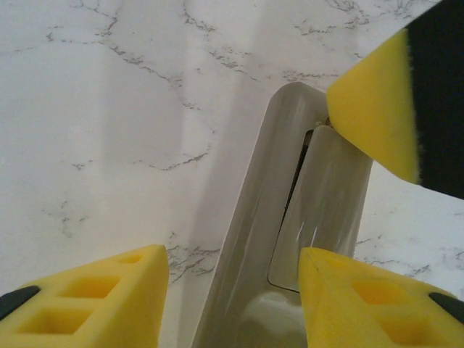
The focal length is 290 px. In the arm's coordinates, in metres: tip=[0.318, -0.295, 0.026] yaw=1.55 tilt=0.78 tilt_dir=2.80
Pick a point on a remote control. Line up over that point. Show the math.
Remote control: at (253, 218)
Spot straight below the gripper: (233, 261)
Error right in the picture ≈ 0.005 m
Error up in the picture ≈ 0.014 m
Picture right, in the arm's axes = (cos(yaw), sin(yaw)) = (cos(1.55), sin(1.55)) = (0.021, 1.000)
Picture up, in the arm's axes = (-sin(yaw), cos(yaw)) = (-1.000, 0.021)
Move = error right * picture right + error up * picture up = 0.005 * (0.021, 1.000) + 0.014 * (-1.000, 0.021) = (-0.014, 0.005) m
Target = tip + move = (0.318, -0.295) + (-0.014, 0.005) = (0.304, -0.290) m
Length of the move = sqrt((-0.014)^2 + 0.005^2) = 0.015 m
Lined up already (within 0.02 m)? 0.015 < 0.02, so yes
